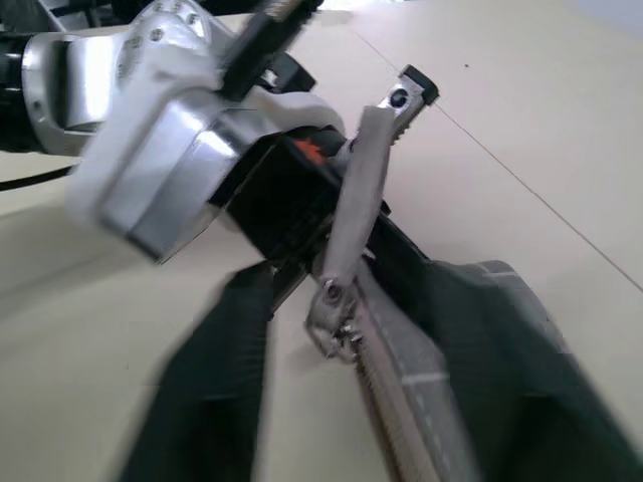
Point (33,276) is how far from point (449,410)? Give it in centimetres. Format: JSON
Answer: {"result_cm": 23.7}
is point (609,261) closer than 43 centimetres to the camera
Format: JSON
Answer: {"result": true}
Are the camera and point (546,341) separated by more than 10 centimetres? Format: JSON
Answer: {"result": false}
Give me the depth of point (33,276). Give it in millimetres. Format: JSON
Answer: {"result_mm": 222}
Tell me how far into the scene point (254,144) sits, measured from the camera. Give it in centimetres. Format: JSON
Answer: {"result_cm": 10.0}
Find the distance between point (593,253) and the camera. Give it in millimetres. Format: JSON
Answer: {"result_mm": 256}
